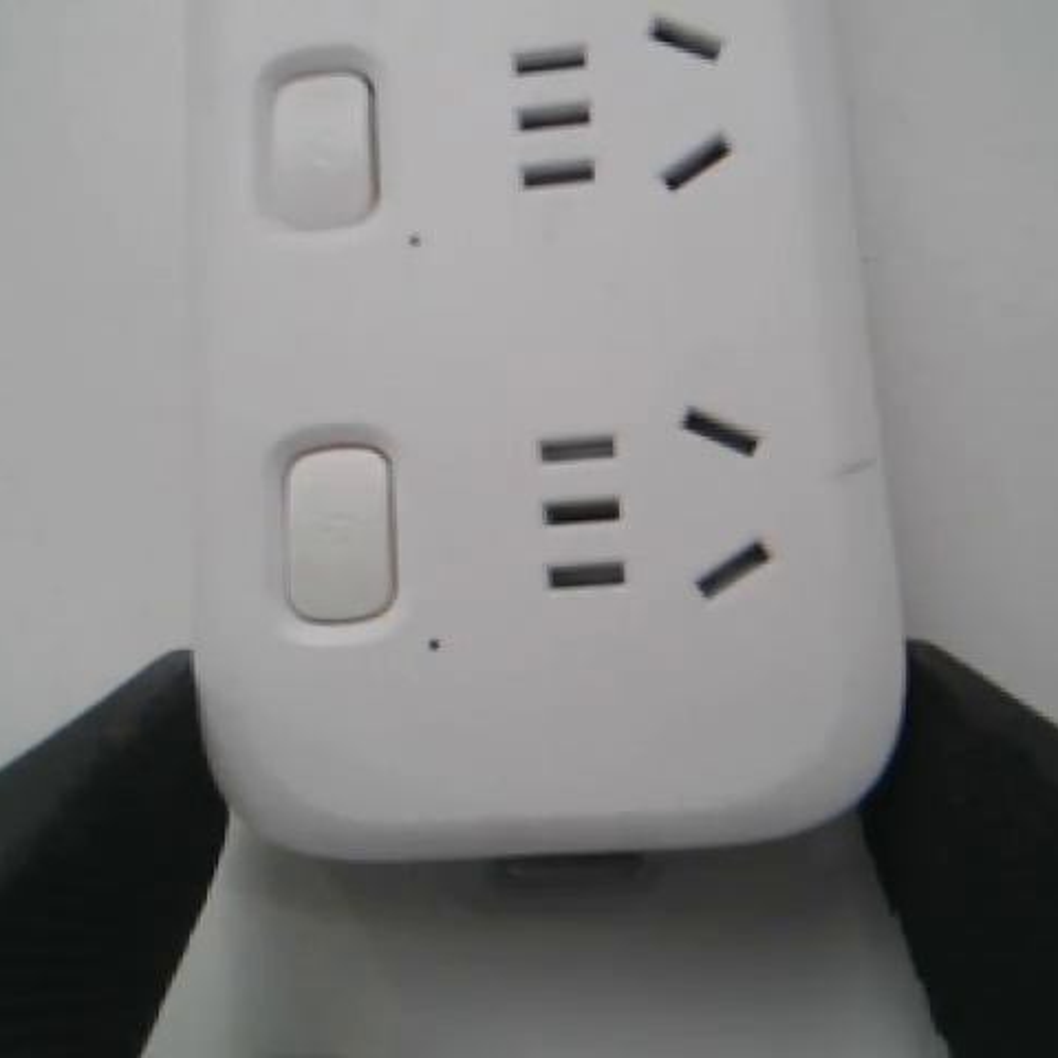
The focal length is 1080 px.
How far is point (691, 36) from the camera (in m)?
0.110
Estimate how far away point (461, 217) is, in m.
0.109
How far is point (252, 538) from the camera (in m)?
0.107
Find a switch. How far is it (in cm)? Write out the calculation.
Pixel: (338, 532)
Edge pixels: (339, 448), (339, 622)
Size in pixels = 622 - 448 = 174 px
True size ≈ 1.7 cm
Depth = focal length × true size / size in pixels = 1080 × 1.7 / 174 = 10.6 cm
